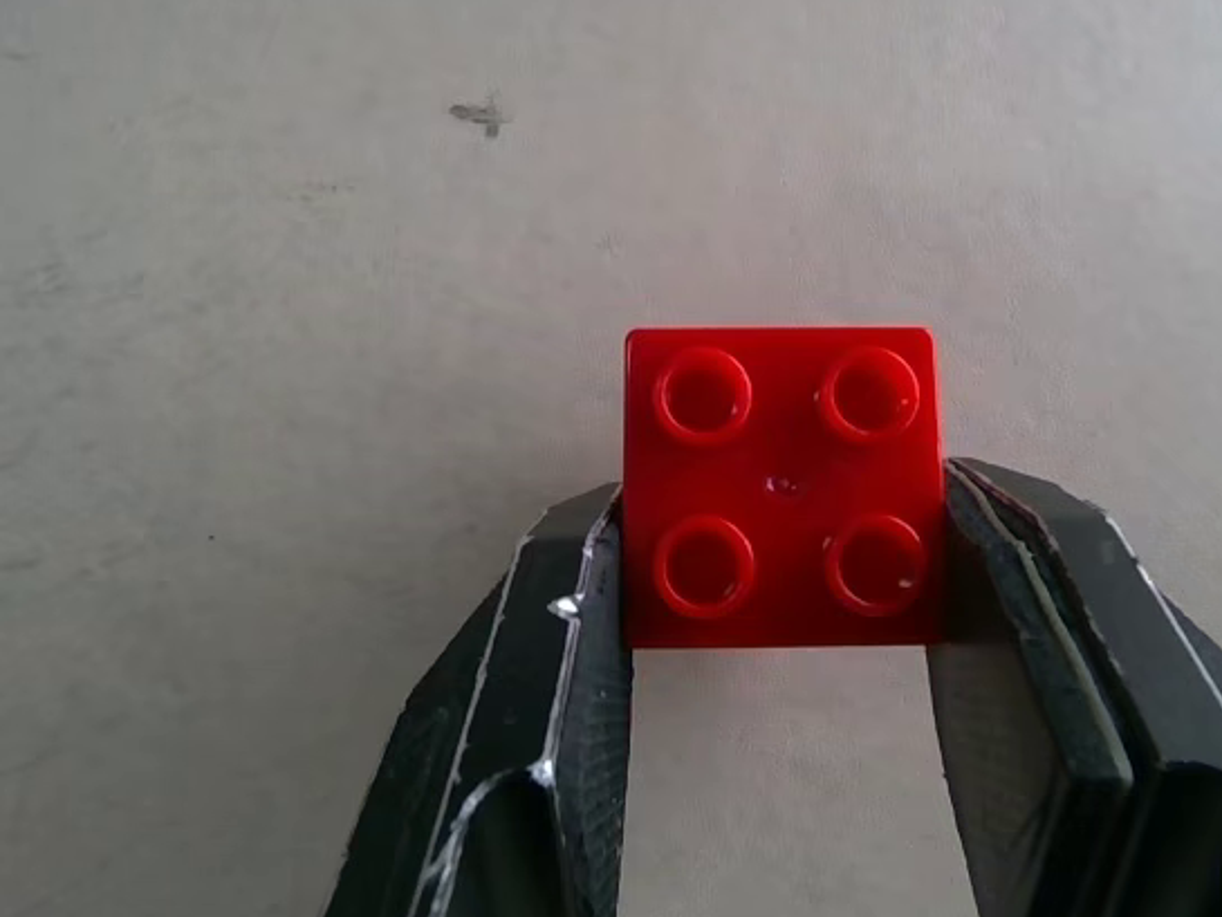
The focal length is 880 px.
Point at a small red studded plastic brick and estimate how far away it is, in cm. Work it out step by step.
Pixel: (779, 445)
Edges: (624, 487), (942, 487)
Size in the image = 942 − 624 = 318 px
True size ≈ 3.1 cm
Distance from the camera = focal length × true size / size in the image = 880 × 3.1 / 318 = 8.6 cm
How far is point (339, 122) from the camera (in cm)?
14.4
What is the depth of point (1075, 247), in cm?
14.7
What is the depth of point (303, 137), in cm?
14.3
